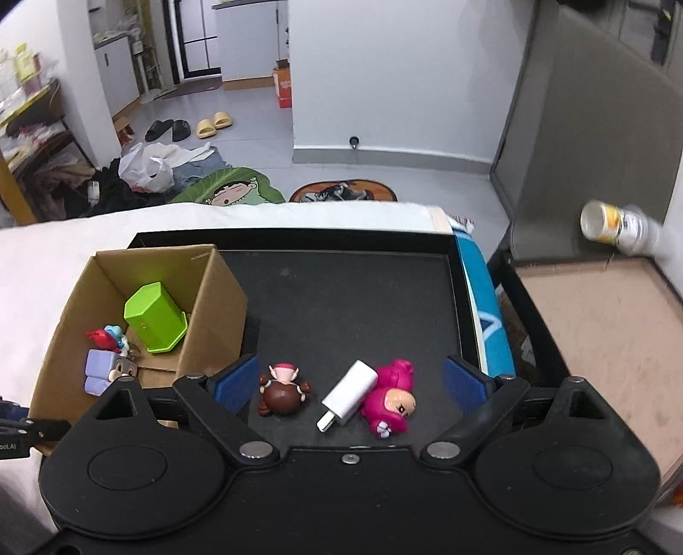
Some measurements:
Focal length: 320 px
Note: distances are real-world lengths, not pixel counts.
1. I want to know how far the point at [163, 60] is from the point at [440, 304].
around 133.7 inches
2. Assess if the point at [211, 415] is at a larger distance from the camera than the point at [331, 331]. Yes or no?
no
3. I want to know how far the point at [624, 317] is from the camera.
around 14.1 inches
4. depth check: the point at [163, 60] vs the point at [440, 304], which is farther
the point at [163, 60]
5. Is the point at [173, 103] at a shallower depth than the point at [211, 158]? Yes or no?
no
